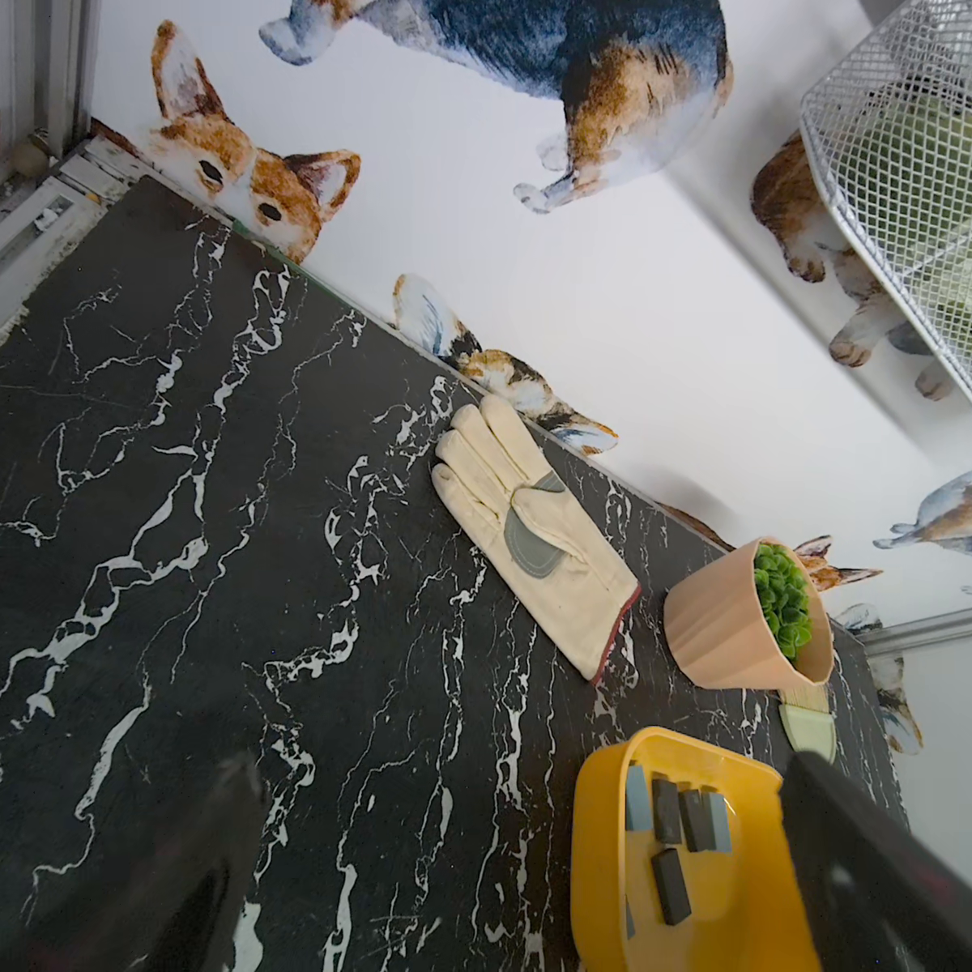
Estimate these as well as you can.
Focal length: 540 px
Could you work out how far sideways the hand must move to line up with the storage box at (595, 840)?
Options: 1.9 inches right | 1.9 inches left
1.9 inches right

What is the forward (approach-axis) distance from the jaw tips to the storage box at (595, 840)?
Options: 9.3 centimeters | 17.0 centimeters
17.0 centimeters

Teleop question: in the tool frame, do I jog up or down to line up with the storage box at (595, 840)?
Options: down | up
down

